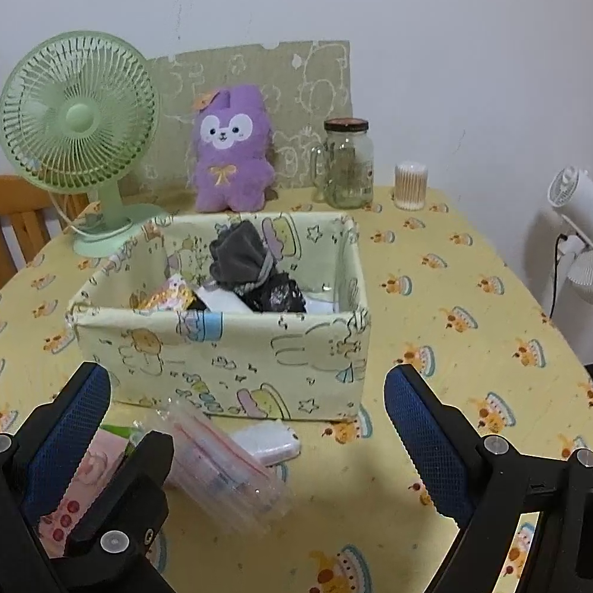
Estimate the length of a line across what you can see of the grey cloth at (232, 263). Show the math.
True size ~ 5.2 cm
Edges: (212, 277), (263, 243)
Apparent size = sqrt((263 - 212)**2 + (277 - 243)**2) = 61 px
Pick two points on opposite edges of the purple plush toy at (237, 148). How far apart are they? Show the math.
True size ~ 12.0 cm
Edges: (196, 150), (267, 147)
Apparent size = sqrt((267 - 196)**2 + (150 - 147)**2) = 71 px
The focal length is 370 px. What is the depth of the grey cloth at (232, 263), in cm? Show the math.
Distance from the camera = focal length * true size / apparent size = 370 * 5.2 / 61 = 31.5 cm
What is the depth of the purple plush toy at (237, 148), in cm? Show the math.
Distance from the camera = focal length * true size / apparent size = 370 * 12.0 / 71 = 62.5 cm
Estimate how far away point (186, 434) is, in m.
0.204
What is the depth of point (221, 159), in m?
0.572
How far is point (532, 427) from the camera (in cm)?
19.2
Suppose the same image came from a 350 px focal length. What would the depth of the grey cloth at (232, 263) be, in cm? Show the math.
Distance from the camera = focal length * true size / apparent size = 350 * 5.2 / 61 = 29.8 cm
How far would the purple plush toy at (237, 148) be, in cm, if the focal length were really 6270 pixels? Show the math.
Distance from the camera = focal length * true size / apparent size = 6270 * 12.0 / 71 = 1059.7 cm
